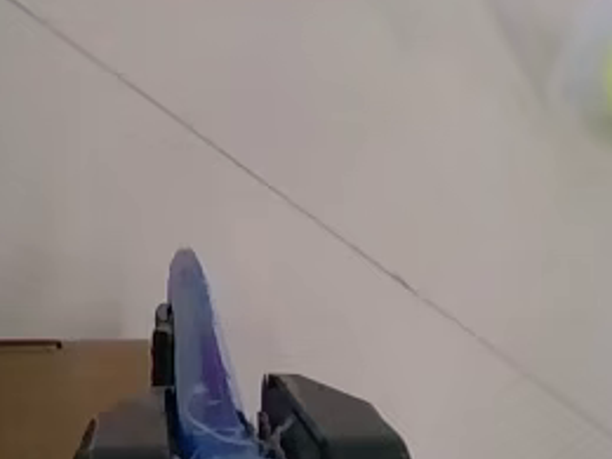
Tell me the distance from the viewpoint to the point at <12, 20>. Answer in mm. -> 494
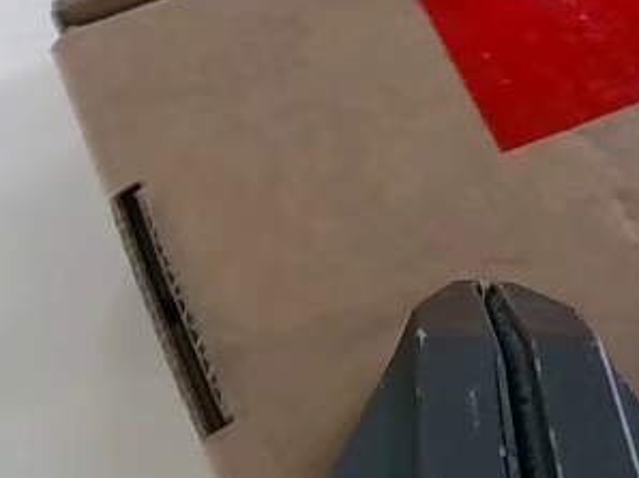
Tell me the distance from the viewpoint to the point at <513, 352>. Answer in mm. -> 74
